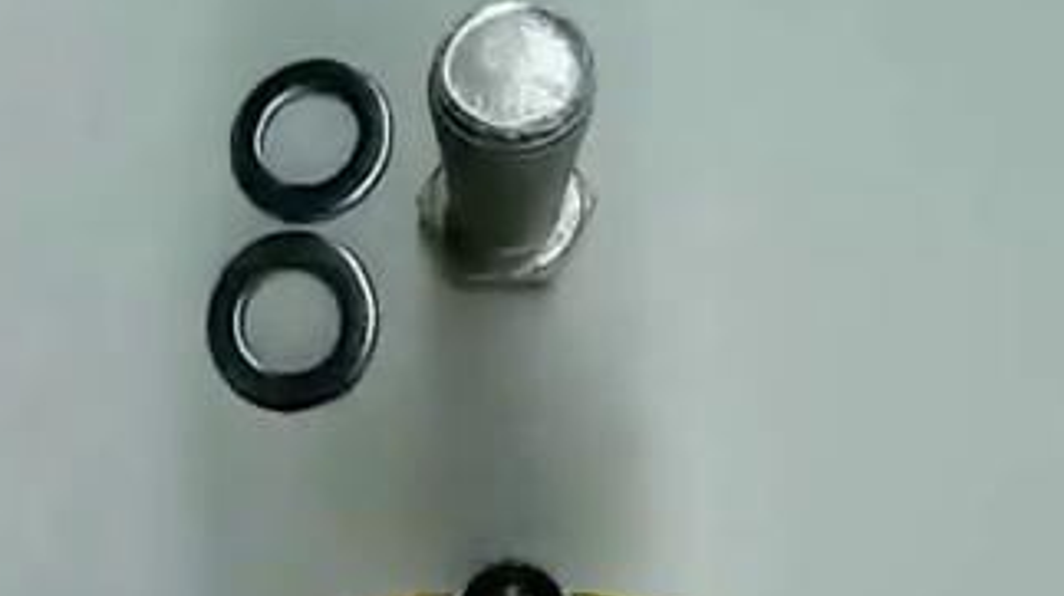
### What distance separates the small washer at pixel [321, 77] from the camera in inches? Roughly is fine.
6 in

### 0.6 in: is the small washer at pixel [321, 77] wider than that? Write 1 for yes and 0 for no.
1

